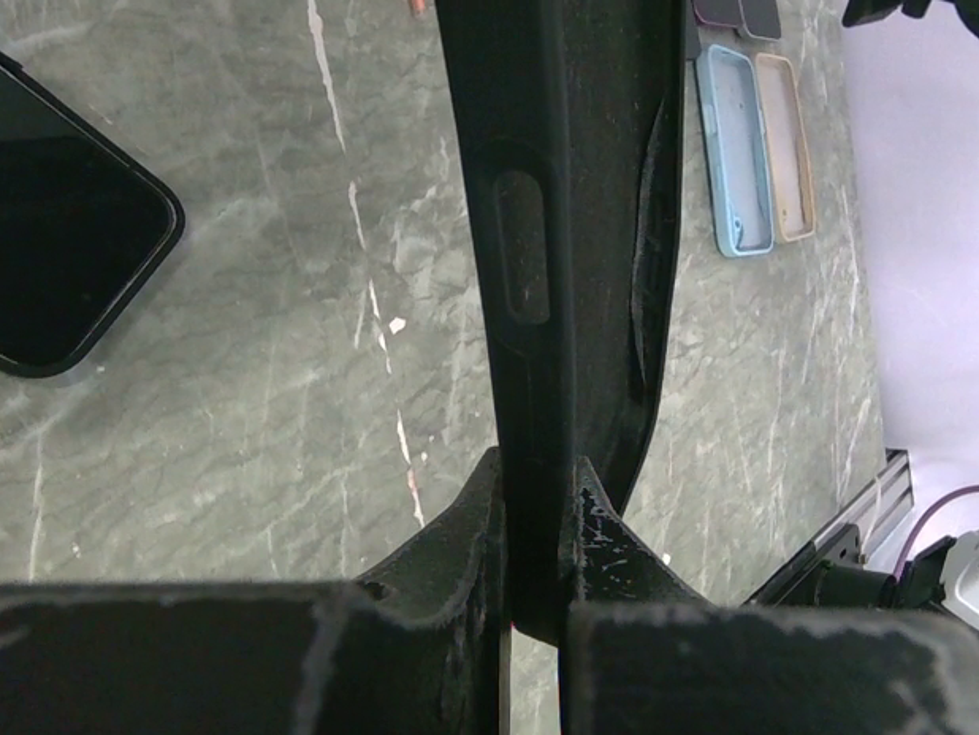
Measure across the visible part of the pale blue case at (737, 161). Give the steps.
Physical size: about 15.5 cm
Edge pixels: (724, 48), (749, 256)
Size in the image = sqrt((749 - 724)^2 + (256 - 48)^2) = 209 px
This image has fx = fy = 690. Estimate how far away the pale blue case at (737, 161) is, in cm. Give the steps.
Distance from the camera = focal length * physical size / size in the image = 690 * 15.5 / 209 = 51.2 cm
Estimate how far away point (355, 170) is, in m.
0.290
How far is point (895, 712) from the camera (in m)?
0.032
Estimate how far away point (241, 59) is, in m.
0.256
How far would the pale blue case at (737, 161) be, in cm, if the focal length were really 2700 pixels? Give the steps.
Distance from the camera = focal length * physical size / size in the image = 2700 * 15.5 / 209 = 200.2 cm
